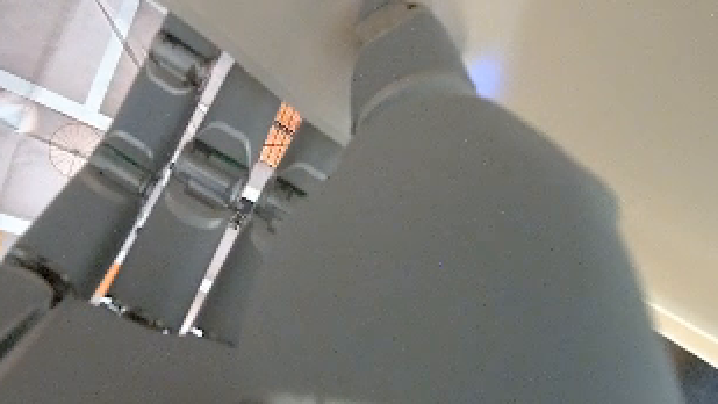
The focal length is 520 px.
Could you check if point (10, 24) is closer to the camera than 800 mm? Yep
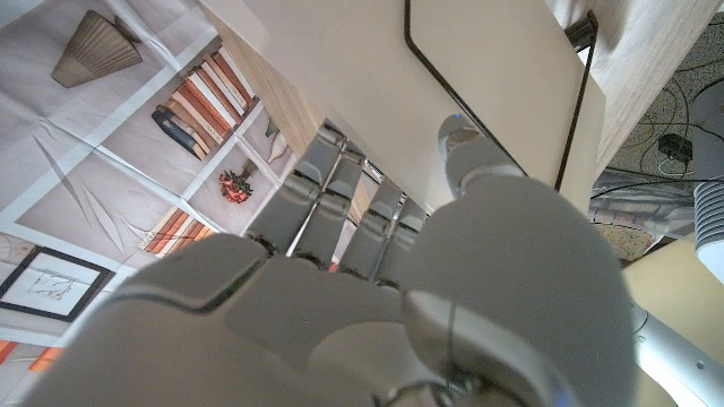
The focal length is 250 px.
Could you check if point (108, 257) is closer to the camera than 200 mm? Nope
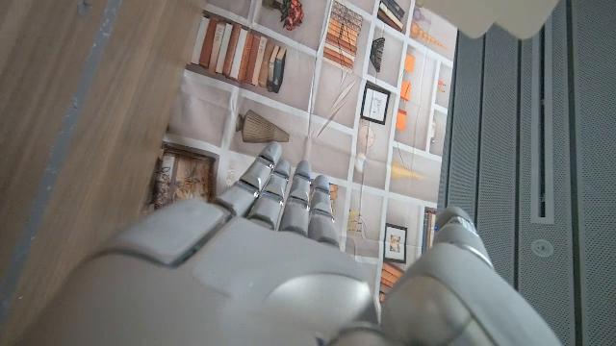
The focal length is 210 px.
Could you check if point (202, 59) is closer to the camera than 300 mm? Nope
